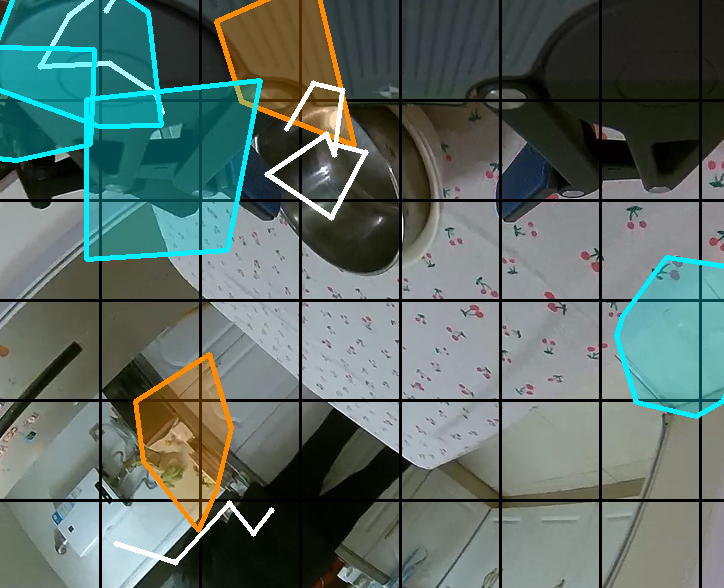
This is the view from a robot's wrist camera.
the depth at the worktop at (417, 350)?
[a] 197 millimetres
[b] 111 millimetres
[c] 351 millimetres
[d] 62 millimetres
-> [c]
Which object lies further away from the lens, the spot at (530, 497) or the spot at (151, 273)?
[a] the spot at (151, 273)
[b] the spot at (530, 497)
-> [b]
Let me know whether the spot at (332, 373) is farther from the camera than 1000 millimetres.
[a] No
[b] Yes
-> [a]
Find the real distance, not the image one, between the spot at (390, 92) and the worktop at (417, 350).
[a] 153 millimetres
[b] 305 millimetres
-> [b]
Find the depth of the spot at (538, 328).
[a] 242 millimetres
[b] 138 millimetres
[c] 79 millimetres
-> [a]
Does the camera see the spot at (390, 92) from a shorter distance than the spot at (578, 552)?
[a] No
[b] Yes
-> [b]
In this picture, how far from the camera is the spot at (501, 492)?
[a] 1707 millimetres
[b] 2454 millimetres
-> [a]
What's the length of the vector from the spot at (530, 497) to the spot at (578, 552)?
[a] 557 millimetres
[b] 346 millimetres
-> [a]
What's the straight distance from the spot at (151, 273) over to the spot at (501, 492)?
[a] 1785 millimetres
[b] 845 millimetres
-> [a]
